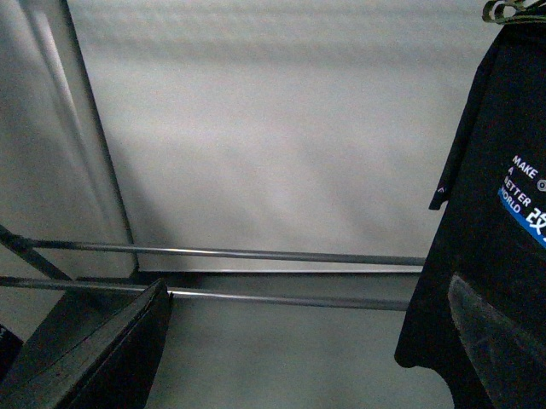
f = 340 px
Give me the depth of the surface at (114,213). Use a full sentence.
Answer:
In camera coordinates, the surface at (114,213) has a depth of 151.6 centimeters.
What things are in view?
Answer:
Black printed garment, metal rods, gripper fingers, pale panels
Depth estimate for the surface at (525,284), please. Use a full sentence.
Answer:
Seen from the camera, the surface at (525,284) lies at a depth of 50.0 centimeters.
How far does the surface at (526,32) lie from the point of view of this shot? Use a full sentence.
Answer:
The distance from the camera to the surface at (526,32) is 45.5 centimeters.
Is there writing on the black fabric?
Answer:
Yes, there is.
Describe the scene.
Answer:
A black garment with a printed design hangs at the right, in front of plain pale panels. Two thin metal rods run across the view, and dark gripper fingers reach in from the bottom corners.
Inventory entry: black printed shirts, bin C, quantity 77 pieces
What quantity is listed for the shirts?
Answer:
The listed quantity is 77 pieces.
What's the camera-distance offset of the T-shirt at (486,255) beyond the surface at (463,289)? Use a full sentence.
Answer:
The distance from the camera to the T-shirt at (486,255) minus the distance to the surface at (463,289) comes out to 47.8 centimeters.
